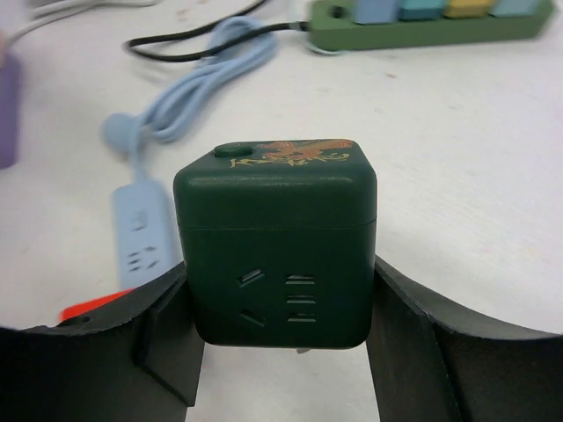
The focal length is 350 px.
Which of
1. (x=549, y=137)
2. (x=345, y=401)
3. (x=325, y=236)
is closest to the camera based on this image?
(x=325, y=236)

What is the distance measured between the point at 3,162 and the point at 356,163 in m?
0.406

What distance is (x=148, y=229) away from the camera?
28.9 centimetres

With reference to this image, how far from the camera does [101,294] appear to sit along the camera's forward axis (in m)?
0.299

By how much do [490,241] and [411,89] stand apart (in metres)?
0.170

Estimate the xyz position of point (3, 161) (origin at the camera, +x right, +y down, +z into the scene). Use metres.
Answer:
(-0.291, -0.056, 0.348)

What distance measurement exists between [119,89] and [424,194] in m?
0.344

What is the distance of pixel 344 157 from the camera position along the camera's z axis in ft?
0.316

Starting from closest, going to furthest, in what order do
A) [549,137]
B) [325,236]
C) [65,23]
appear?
[325,236] → [549,137] → [65,23]

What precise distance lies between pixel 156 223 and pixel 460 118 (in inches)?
11.87

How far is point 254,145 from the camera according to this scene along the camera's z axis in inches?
4.91

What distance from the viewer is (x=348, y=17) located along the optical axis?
13.96 inches

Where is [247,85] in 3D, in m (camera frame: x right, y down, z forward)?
(-0.044, -0.141, 0.371)

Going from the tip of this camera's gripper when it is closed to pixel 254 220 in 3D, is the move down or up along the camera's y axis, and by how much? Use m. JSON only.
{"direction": "up", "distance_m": 0.017}

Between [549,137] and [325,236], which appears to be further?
[549,137]

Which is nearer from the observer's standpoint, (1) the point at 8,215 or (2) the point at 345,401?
(2) the point at 345,401

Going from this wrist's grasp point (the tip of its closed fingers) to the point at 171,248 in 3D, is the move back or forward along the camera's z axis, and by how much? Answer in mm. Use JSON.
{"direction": "forward", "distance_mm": 135}

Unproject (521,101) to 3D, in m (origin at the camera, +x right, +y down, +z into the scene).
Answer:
(0.230, -0.114, 0.338)

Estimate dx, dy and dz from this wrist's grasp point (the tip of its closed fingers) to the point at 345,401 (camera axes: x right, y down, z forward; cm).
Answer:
(4.3, 11.9, 10.5)

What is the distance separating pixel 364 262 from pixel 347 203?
1.9 centimetres

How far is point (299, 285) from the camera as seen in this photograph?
97 mm

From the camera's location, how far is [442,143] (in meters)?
0.328

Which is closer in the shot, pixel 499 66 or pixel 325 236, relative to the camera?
pixel 325 236

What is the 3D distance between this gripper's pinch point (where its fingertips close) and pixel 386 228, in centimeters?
17.5

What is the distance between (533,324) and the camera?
0.864 ft

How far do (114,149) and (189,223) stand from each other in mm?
289

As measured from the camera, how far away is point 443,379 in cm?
6.4
